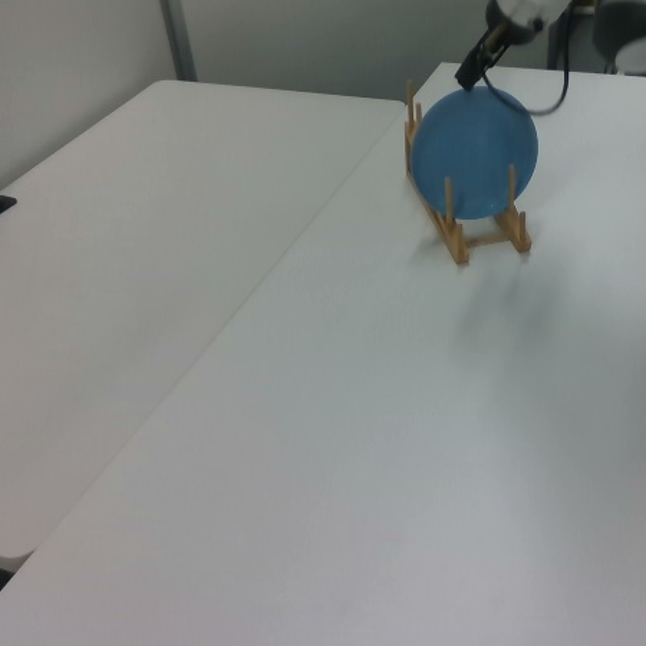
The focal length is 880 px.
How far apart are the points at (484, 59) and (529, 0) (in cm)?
11.6
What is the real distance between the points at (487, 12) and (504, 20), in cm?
3.7
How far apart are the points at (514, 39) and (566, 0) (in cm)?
9.6
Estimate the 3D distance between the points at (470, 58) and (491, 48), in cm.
3.0
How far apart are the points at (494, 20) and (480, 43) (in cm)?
6.1
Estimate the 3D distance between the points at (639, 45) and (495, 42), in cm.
22.6
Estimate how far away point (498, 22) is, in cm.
104.8
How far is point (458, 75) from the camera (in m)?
1.121
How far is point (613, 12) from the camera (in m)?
0.904
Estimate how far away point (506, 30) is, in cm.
105.1
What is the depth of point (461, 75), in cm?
112.1
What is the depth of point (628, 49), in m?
0.908
